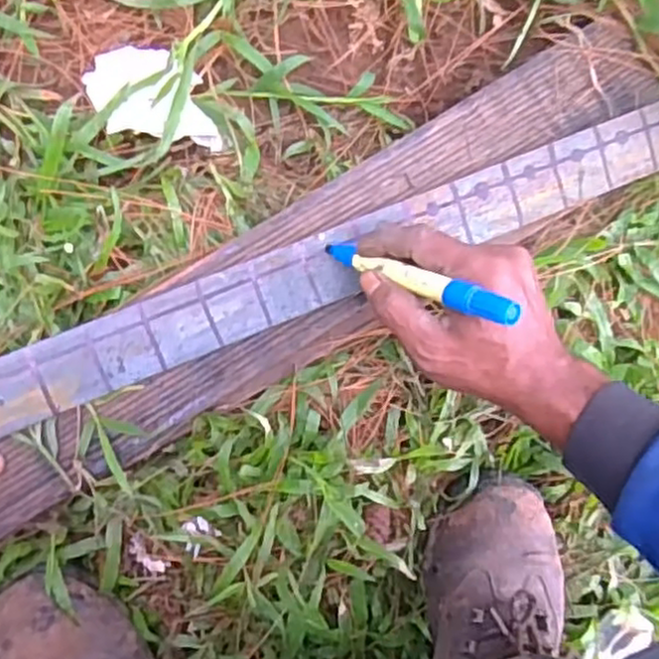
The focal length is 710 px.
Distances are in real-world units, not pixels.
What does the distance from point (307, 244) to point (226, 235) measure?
0.214 feet

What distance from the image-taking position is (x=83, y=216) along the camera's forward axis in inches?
18.83

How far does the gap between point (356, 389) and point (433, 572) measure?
0.514ft

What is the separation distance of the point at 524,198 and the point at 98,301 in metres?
0.32

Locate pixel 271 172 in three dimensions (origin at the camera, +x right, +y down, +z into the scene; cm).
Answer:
(-4.4, -11.8, 52.6)

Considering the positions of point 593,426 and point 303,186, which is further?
point 303,186

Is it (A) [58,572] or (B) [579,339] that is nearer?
(A) [58,572]

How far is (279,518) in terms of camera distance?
54.0 cm

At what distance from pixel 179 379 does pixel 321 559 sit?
18.5 cm

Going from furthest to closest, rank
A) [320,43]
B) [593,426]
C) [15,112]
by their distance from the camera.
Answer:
[320,43], [15,112], [593,426]

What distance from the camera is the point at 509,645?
50.2cm

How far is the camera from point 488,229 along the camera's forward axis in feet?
1.72

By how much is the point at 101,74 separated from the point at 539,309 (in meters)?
0.34

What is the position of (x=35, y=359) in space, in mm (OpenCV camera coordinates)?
(-196, 20, 460)

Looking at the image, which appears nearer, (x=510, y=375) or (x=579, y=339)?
(x=510, y=375)

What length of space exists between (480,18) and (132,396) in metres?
0.39

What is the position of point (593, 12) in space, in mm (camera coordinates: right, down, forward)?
(202, -243, 548)

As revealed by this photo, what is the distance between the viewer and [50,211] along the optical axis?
482 mm

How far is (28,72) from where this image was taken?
0.50 m

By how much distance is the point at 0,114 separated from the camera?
482mm

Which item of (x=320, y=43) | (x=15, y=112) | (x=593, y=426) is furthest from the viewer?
(x=320, y=43)

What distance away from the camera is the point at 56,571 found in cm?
48.9

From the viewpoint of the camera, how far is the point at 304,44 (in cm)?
53.5
